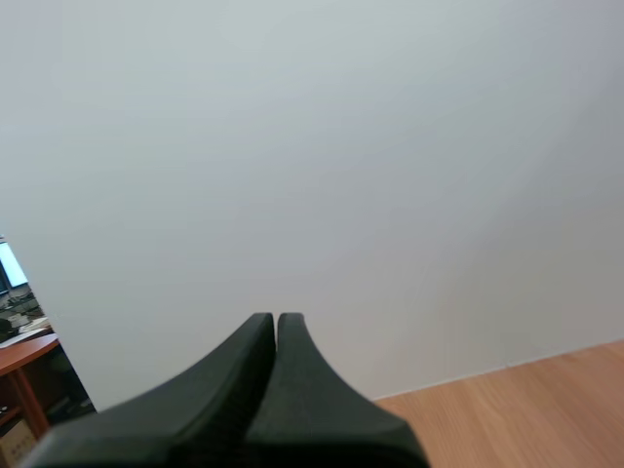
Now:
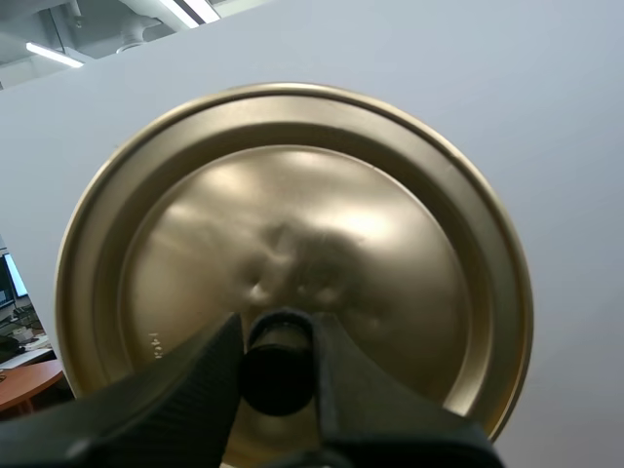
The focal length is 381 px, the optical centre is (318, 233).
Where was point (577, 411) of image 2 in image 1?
[570, 229]
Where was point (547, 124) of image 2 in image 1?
out of view
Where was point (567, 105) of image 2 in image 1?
out of view
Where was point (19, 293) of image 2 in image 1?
[14, 284]
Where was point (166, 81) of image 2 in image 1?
out of view
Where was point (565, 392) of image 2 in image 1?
[555, 207]
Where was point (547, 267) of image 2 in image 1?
[523, 56]
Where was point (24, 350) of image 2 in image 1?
[18, 332]
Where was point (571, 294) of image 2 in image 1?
[553, 87]
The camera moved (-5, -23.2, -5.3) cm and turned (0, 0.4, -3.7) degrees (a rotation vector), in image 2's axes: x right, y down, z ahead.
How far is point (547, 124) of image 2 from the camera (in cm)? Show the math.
Match in image 1: out of view, so can't triangulate
Depth ≈ 45.5 cm
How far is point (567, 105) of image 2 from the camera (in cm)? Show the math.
Match in image 1: out of view, so can't triangulate
Depth ≈ 45.0 cm
